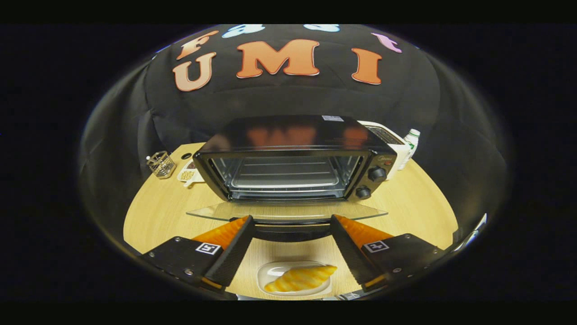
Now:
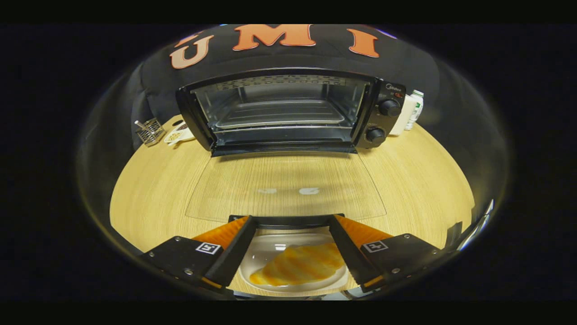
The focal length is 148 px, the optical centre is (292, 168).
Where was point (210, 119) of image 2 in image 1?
[226, 179]
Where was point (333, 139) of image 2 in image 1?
[329, 196]
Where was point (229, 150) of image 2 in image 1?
[243, 201]
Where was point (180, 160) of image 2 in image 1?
[197, 203]
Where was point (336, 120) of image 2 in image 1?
[331, 183]
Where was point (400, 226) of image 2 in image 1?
hidden
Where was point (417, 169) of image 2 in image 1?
[403, 212]
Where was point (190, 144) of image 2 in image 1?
[204, 186]
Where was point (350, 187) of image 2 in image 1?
hidden
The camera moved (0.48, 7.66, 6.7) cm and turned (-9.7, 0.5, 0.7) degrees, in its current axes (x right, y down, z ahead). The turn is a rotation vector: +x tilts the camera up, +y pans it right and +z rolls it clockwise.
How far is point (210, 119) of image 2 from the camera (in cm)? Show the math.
In image 1: (226, 179)
Lens distortion: too large to triangulate
Depth ≈ 22.8 cm
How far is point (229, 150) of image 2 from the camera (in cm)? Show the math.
In image 1: (243, 201)
Lens distortion: too large to triangulate
Depth ≈ 26.2 cm
